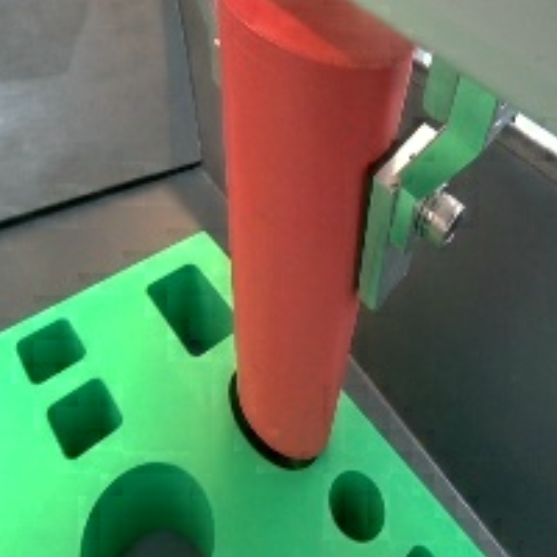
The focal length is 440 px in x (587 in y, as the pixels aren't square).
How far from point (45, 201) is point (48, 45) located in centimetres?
10.2

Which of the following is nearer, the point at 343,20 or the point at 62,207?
the point at 343,20

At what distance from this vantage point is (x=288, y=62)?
9.5 centimetres

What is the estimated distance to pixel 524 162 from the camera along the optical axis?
22.7 cm

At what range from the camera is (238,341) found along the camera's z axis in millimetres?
167

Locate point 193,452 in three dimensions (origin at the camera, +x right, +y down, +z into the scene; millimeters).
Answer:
(-39, 61, 201)

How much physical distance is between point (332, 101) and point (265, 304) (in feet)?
0.19

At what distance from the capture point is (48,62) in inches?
14.66

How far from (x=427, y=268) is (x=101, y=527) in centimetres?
20.9

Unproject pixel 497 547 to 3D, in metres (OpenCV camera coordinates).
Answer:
(0.128, 0.118, 0.245)

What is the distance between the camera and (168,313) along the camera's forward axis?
28.3cm

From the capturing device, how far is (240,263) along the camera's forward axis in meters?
0.14

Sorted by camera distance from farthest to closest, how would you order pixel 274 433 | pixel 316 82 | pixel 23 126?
pixel 23 126 → pixel 274 433 → pixel 316 82

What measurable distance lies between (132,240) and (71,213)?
0.06 m

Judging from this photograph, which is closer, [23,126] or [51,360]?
[51,360]

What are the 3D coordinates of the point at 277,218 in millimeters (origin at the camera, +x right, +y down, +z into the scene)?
(0, -12, 119)

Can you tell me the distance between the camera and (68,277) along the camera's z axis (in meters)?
0.32

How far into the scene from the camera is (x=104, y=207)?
37.5cm

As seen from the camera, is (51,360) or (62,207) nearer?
(51,360)

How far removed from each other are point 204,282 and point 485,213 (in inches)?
6.66

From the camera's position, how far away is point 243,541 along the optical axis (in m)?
0.18

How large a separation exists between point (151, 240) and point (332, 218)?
27.0cm

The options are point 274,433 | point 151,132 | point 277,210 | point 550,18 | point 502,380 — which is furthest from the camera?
point 151,132
